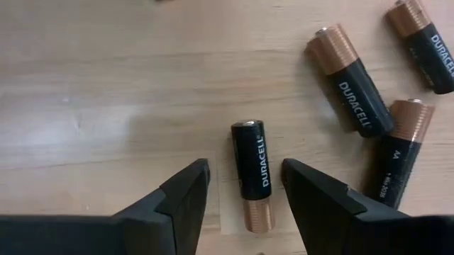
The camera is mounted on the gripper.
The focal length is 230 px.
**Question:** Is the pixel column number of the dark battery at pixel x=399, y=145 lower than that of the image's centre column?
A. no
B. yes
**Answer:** A

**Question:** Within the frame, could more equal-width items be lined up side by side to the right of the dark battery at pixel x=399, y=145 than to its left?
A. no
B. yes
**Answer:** A

